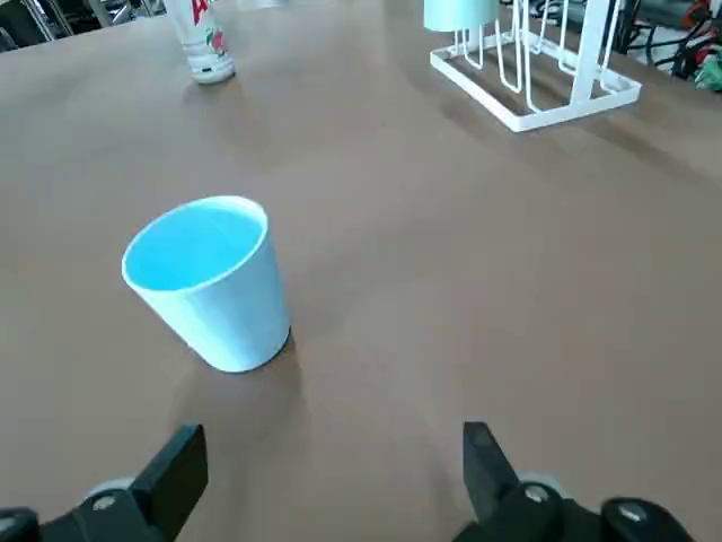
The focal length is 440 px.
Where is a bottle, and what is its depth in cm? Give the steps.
Pixel: (199, 33)
Edges: (182, 45), (220, 29)
Span in the image = √((220 − 182)² + (45 − 29)²) = 41 px
Physical span ≈ 5.9 cm
Distance from the camera = focal length × physical span / span in the image = 440 × 5.9 / 41 = 63.3 cm
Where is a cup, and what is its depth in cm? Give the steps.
Pixel: (201, 264)
Edges: (163, 215), (287, 337)
Span in the image = √((287 − 163)² + (337 − 215)²) = 174 px
Physical span ≈ 10.0 cm
Distance from the camera = focal length × physical span / span in the image = 440 × 10.0 / 174 = 25.3 cm
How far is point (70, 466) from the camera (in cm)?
24.0
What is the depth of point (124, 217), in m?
0.42
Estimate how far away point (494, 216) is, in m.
0.33
